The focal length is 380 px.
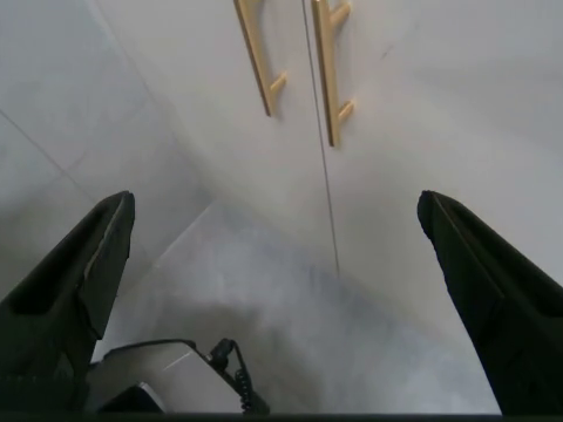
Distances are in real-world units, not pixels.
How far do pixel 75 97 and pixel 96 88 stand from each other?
0.136ft

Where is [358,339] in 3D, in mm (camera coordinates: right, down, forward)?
(162, 274, 832)

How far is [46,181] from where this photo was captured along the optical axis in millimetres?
669

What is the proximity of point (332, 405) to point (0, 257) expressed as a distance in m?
0.711

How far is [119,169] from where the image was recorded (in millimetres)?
777

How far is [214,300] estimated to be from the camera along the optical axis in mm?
933

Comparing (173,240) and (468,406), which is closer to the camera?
(468,406)

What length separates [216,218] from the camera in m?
1.043

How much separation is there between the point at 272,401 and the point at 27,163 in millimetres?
659

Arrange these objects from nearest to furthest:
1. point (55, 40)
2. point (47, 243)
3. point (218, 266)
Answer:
point (55, 40), point (47, 243), point (218, 266)

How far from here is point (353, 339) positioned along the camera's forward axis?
833mm

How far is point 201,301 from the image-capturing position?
3.076 ft

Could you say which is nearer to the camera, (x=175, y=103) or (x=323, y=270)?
(x=175, y=103)

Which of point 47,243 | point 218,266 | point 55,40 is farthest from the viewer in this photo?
point 218,266

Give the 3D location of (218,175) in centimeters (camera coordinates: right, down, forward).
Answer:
(-14.3, -8.1, 85.8)

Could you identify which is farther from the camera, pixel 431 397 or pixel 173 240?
pixel 173 240

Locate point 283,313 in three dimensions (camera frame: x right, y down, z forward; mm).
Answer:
(3, 236, 885)

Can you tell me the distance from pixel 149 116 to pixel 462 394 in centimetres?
82.4

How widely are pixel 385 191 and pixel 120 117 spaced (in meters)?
0.522

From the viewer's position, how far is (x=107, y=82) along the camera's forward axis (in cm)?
66.9

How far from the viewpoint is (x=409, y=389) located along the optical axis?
771mm

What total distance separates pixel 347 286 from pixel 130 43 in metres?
0.663

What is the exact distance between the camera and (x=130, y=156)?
30.86 inches
